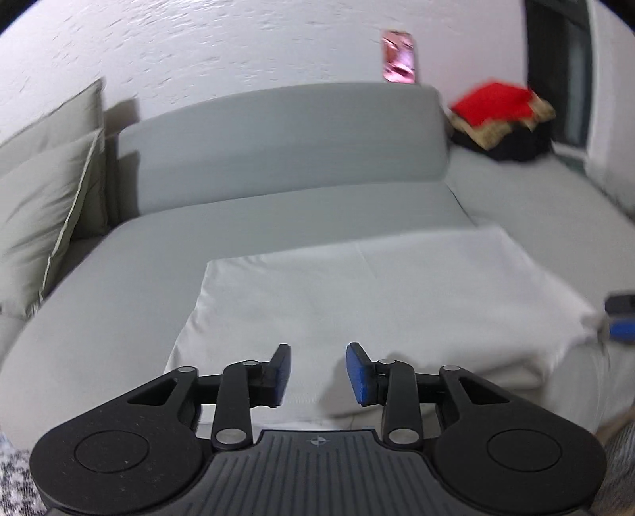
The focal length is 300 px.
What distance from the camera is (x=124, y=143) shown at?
0.608m

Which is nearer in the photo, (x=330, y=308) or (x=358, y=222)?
(x=330, y=308)

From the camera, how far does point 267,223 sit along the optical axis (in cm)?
44.2

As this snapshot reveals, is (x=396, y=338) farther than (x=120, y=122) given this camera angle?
No

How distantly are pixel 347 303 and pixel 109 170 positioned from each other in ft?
2.558

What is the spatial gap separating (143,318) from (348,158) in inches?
20.97

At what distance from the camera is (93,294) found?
0.332m

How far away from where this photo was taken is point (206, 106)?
1.926 ft

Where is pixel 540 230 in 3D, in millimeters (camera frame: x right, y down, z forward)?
(332, -72, 352)

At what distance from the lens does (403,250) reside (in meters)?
0.359

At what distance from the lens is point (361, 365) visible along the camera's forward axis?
0.107m

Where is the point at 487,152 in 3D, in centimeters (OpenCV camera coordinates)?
(37.7, -28.4, 54.7)

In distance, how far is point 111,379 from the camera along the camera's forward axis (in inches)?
8.24

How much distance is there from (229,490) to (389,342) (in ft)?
0.651

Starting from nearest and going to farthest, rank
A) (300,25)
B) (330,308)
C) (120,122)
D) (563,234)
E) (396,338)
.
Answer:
1. (396,338)
2. (330,308)
3. (563,234)
4. (300,25)
5. (120,122)

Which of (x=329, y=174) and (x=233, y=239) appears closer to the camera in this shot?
(x=233, y=239)

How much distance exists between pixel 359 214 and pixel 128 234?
43.6 centimetres

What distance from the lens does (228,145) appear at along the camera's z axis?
2.016 feet

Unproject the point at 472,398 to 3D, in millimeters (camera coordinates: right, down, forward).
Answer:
(48, 38, 78)

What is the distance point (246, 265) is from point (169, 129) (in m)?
0.532

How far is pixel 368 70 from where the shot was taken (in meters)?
0.644

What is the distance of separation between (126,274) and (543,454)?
1.537 ft

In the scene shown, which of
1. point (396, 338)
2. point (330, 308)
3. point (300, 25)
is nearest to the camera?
point (396, 338)
